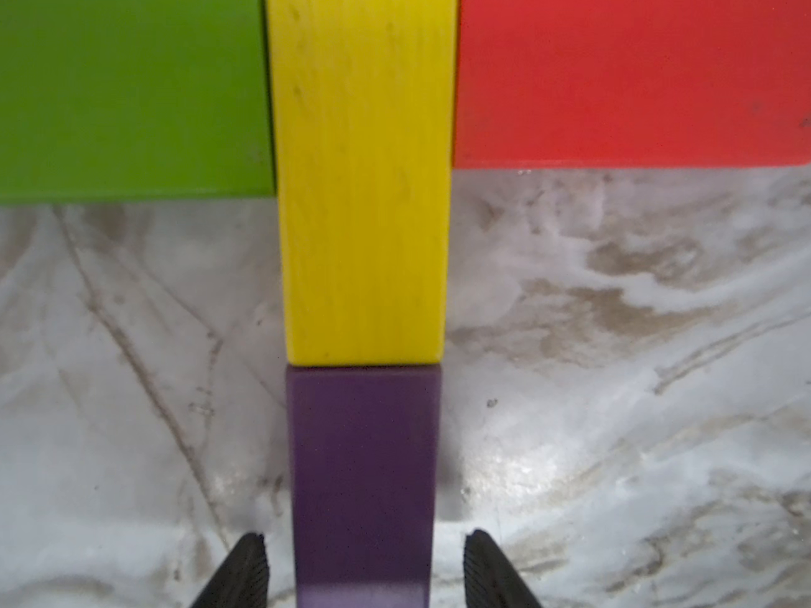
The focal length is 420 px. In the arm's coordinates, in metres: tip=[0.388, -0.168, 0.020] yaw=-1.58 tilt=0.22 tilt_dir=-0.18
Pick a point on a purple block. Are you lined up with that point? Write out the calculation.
Purple block: pixel (364, 497)
Spot straight below the gripper: (367, 551)
Gap right in the image: about 0.000 m
Gap up in the image: about 0.018 m
Image right, in the arm's axes = (cos(yaw), sin(yaw)) = (cos(-1.58), sin(-1.58)) = (-0.009, -1.000)
Image up, in the arm's axes = (-sin(yaw), cos(yaw)) = (1.000, -0.009)
Move = gap right * image right + gap up * image up = 0.000 * (-0.009, -1.000) + 0.018 * (1.000, -0.009) = (0.018, 0.000) m
New position = tip + move = (0.388, -0.168) + (0.018, 0.000) = (0.406, -0.168) m
Length of the move = sqrt(0.018^2 + 0.000^2) = 0.018 m
Lined up (within 0.02 m)? 0.018 < 0.02, so yes
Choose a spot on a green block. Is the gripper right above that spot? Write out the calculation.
Green block: pixel (69, 88)
Spot straight below the gripper: (367, 551)
Gap right in the image: about -0.045 m
Gap up in the image: about 0.089 m
Image right, in the arm's axes = (cos(yaw), sin(yaw)) = (cos(-1.58), sin(-1.58)) = (-0.009, -1.000)
Image up, in the arm's axes = (-sin(yaw), cos(yaw)) = (1.000, -0.009)
Move = gap right * image right + gap up * image up = -0.045 * (-0.009, -1.000) + 0.089 * (1.000, -0.009) = (0.089, 0.044) m
New position = tip + move = (0.388, -0.168) + (0.089, 0.044) = (0.477, -0.124) m
Length of the move = sqrt(0.089^2 + 0.044^2) = 0.099 m
Lined up (within 0.02 m)? 0.099 >= 0.02, so no
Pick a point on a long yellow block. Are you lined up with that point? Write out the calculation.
Long yellow block: pixel (364, 146)
Spot straight below the gripper: (367, 551)
Gap right in the image: about 0.000 m
Gap up in the image: about 0.080 m
Image right, in the arm's axes = (cos(yaw), sin(yaw)) = (cos(-1.58), sin(-1.58)) = (-0.009, -1.000)
Image up, in the arm's axes = (-sin(yaw), cos(yaw)) = (1.000, -0.009)
Move = gap right * image right + gap up * image up = 0.000 * (-0.009, -1.000) + 0.080 * (1.000, -0.009) = (0.080, -0.001) m
New position = tip + move = (0.388, -0.168) + (0.080, -0.001) = (0.468, -0.169) m
Length of the move = sqrt(0.080^2 + (-0.001)^2) = 0.080 m
Lined up (within 0.02 m)? 0.080 >= 0.02, so no
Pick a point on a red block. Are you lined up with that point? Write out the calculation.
Red block: pixel (644, 50)
Spot straight below the gripper: (367, 551)
Gap right in the image: about 0.043 m
Gap up in the image: about 0.092 m
Image right, in the arm's axes = (cos(yaw), sin(yaw)) = (cos(-1.58), sin(-1.58)) = (-0.009, -1.000)
Image up, in the arm's axes = (-sin(yaw), cos(yaw)) = (1.000, -0.009)
Move = gap right * image right + gap up * image up = 0.043 * (-0.009, -1.000) + 0.092 * (1.000, -0.009) = (0.092, -0.044) m
New position = tip + move = (0.388, -0.168) + (0.092, -0.044) = (0.480, -0.212) m
Length of the move = sqrt(0.092^2 + (-0.044)^2) = 0.102 m
Lined up (within 0.02 m)? 0.102 >= 0.02, so no
